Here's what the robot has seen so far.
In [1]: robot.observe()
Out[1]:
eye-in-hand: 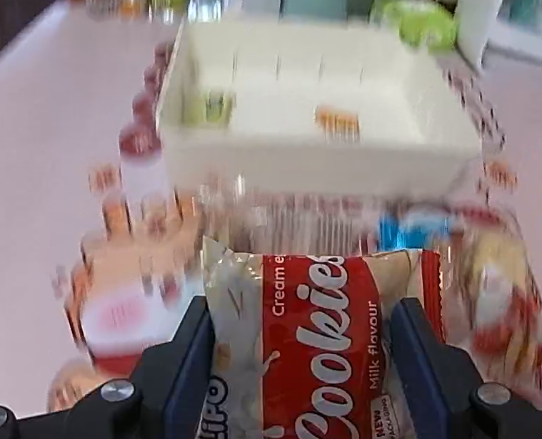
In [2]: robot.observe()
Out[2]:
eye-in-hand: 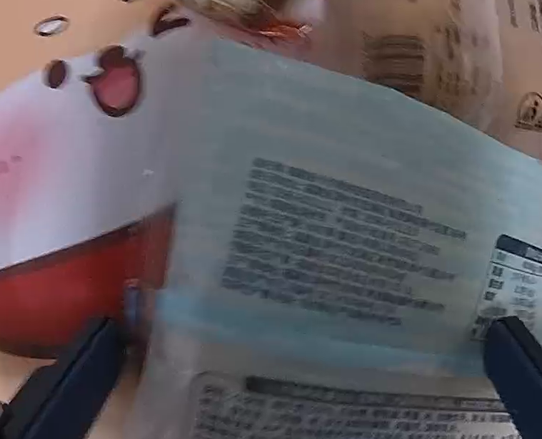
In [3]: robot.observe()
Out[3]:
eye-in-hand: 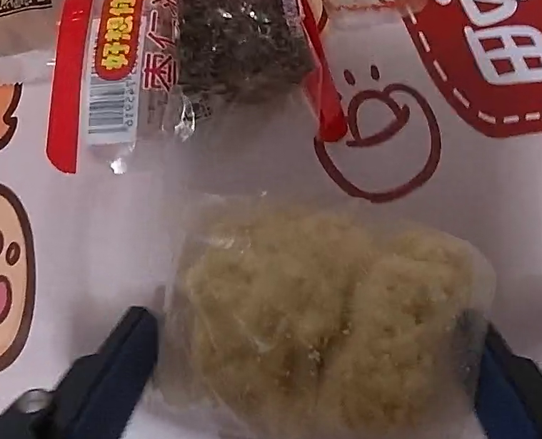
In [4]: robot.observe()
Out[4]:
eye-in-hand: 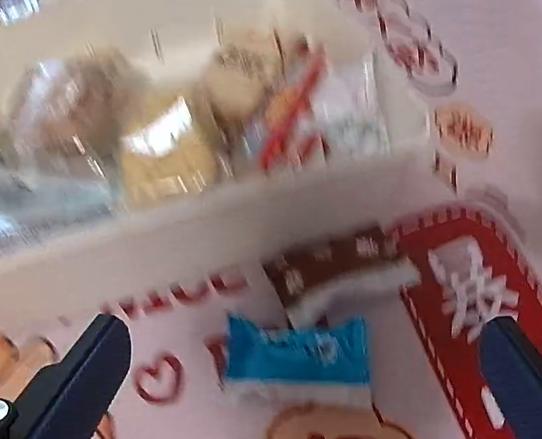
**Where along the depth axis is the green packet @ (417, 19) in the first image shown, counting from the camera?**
Depth: 650 mm.

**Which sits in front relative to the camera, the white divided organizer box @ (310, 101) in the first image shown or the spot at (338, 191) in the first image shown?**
The spot at (338, 191) in the first image shown is closer.

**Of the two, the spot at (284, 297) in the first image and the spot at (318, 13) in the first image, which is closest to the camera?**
It looks like the spot at (284, 297) in the first image is nearer.

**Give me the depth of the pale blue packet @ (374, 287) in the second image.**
94 mm from the camera.

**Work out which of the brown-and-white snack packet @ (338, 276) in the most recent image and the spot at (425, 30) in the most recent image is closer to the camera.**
Looks like the brown-and-white snack packet @ (338, 276) in the most recent image.

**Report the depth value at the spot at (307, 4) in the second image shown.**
Roughly 135 mm from the viewpoint.

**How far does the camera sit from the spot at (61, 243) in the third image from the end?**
Maybe 119 mm.

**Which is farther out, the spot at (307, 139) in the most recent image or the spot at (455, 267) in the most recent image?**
The more distant is the spot at (455, 267) in the most recent image.

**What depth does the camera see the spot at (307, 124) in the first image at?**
Depth: 523 mm.

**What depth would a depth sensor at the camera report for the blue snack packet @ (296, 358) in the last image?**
That's 210 mm.

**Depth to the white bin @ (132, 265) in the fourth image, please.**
Depth: 210 mm.

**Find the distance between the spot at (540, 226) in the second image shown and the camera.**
Approximately 102 mm.

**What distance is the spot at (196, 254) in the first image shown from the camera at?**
Looks like 391 mm.

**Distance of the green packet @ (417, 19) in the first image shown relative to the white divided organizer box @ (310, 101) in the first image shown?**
Estimated: 280 mm.

